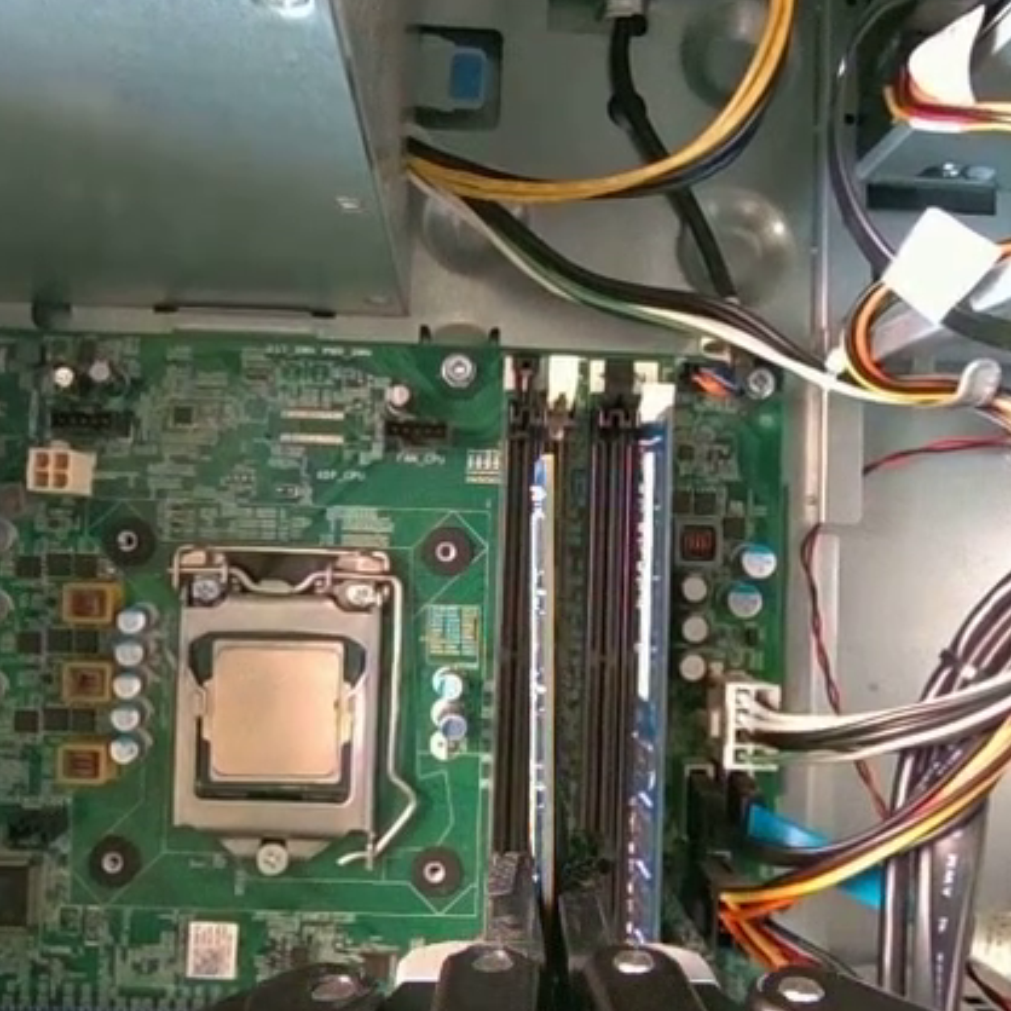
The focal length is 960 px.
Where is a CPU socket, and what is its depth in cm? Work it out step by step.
Location: (286, 683)
Edges: (286, 550), (286, 845)
Apparent size = 845 − 550 = 295 px
Real size ≈ 6.8 cm
Depth = focal length × real size ÷ apparent size = 960 × 6.8 ÷ 295 = 22.1 cm
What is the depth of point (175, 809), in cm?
21.9
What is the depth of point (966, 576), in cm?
24.8
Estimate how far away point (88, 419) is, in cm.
22.1
